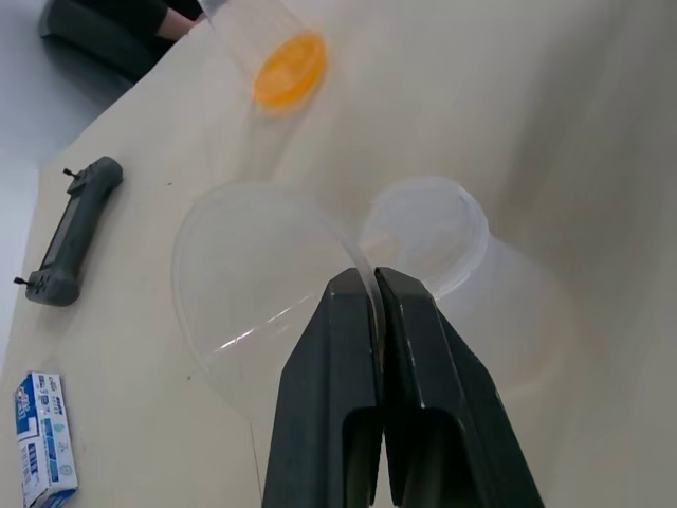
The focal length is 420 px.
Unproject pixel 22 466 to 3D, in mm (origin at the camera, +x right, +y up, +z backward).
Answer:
(-295, -197, -391)

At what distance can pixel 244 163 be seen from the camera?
45.1cm

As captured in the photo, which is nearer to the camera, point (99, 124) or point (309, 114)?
point (309, 114)

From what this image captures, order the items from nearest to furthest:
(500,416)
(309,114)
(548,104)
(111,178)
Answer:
(500,416)
(548,104)
(309,114)
(111,178)

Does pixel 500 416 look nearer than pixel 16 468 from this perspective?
Yes

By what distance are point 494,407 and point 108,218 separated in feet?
2.093

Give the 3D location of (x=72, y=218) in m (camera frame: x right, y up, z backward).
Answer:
(-0.360, 0.053, -0.566)

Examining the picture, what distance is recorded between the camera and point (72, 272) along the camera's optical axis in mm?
532

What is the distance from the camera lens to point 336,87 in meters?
0.418

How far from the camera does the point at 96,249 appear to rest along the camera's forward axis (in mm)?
570

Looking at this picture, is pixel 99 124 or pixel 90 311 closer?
pixel 90 311

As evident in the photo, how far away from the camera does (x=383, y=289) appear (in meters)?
0.084

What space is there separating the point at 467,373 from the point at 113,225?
0.607 m

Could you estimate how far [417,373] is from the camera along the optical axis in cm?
6.3

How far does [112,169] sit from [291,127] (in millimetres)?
317

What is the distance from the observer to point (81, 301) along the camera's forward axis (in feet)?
1.740

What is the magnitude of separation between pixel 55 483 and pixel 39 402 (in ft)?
0.321

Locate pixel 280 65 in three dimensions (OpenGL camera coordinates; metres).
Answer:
(-0.063, 0.219, -0.474)

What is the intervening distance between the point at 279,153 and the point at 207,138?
0.484 ft

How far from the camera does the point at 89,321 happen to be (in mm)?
501

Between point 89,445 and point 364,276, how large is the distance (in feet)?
1.457

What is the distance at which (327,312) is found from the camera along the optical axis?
73 millimetres

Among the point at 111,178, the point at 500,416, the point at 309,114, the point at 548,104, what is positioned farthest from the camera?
the point at 111,178
